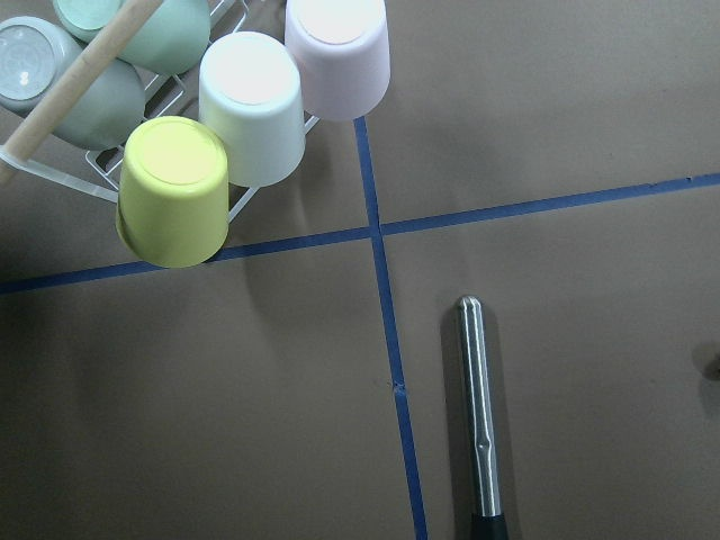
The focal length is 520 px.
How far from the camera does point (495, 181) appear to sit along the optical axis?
44.1 centimetres

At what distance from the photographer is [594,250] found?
435 millimetres

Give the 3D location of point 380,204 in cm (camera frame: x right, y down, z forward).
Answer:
(1.7, -5.9, 44.4)

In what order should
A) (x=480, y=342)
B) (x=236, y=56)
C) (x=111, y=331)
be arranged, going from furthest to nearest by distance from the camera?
(x=111, y=331), (x=480, y=342), (x=236, y=56)

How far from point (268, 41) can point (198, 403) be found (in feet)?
0.96

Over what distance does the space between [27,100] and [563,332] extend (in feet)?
1.35

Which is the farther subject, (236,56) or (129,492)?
(129,492)

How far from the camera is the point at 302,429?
437 mm

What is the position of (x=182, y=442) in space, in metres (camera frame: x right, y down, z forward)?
(-0.149, 0.143, 0.440)

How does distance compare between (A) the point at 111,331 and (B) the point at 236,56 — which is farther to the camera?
(A) the point at 111,331

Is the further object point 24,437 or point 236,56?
point 24,437

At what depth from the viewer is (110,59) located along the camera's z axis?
291 millimetres

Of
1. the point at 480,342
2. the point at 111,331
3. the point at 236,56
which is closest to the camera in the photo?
the point at 236,56

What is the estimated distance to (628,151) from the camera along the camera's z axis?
1.438 feet

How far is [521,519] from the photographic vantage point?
426 mm

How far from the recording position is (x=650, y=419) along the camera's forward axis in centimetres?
42.6

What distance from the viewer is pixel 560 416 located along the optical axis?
0.43 metres

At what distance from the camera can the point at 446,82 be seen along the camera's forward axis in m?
0.45

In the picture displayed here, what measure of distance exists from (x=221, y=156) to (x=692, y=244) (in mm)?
380

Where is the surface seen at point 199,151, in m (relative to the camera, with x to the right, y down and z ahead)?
(-0.093, -0.071, 0.303)

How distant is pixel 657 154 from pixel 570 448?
255 mm

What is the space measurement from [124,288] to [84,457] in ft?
0.48

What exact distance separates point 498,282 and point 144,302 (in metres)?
0.30
